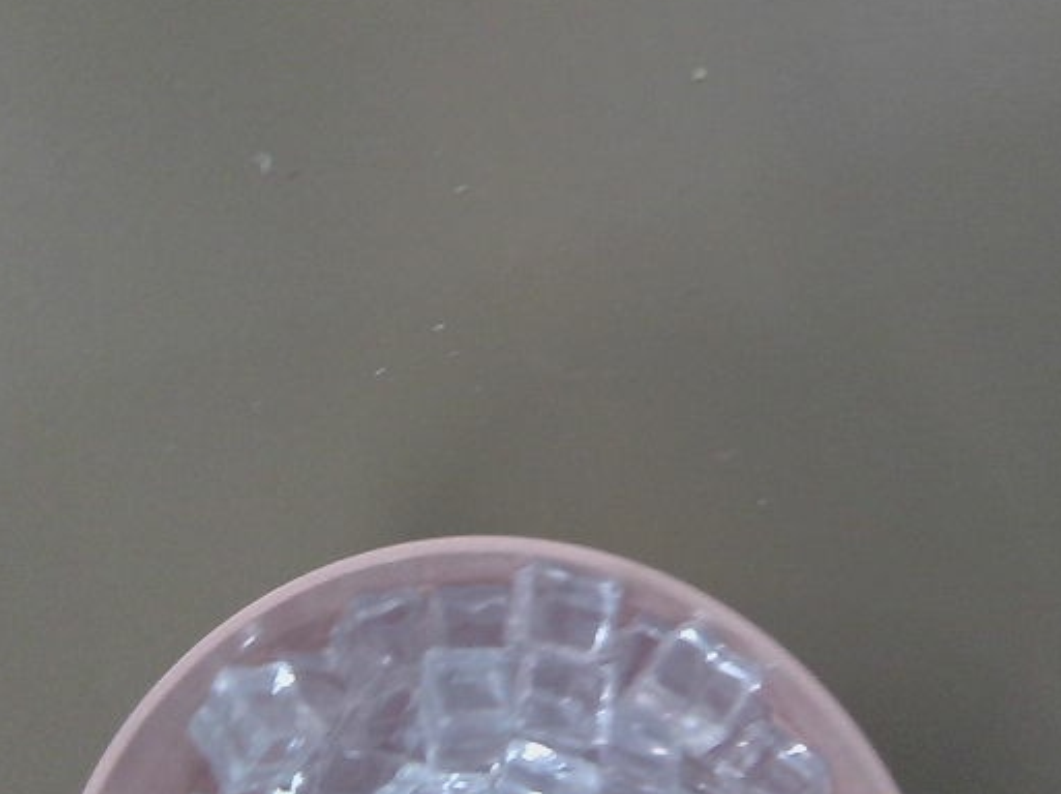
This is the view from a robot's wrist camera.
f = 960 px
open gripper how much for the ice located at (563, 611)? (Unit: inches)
1.0 in
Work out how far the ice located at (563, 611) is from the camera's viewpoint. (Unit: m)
0.235 m
